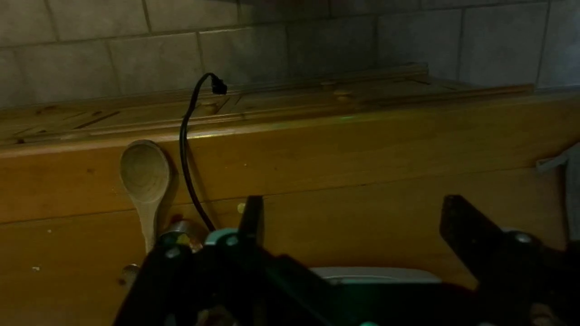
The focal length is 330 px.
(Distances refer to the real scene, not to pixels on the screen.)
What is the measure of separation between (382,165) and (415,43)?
38.10 inches

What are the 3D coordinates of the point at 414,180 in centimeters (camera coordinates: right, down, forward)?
(15.2, 1.9, 41.3)

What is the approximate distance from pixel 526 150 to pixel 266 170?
0.32m

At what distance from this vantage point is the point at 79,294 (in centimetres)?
44.2

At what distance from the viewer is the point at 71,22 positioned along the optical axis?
1.11 m

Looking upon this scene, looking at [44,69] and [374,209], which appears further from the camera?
[44,69]

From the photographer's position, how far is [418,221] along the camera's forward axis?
0.43 m

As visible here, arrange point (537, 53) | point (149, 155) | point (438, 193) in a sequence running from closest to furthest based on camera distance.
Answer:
1. point (149, 155)
2. point (438, 193)
3. point (537, 53)

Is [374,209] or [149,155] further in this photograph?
[374,209]

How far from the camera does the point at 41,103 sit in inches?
46.77

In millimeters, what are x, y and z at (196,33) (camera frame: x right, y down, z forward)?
(-329, -454, 1145)

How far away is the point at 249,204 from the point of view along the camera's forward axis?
0.14 meters

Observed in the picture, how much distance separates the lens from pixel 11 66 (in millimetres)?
1141

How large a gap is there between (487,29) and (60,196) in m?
1.37

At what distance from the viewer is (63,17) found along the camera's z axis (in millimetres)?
1101

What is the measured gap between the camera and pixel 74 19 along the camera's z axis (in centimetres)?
110.4

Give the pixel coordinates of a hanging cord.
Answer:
[183,140]

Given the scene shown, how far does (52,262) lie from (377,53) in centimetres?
112.3
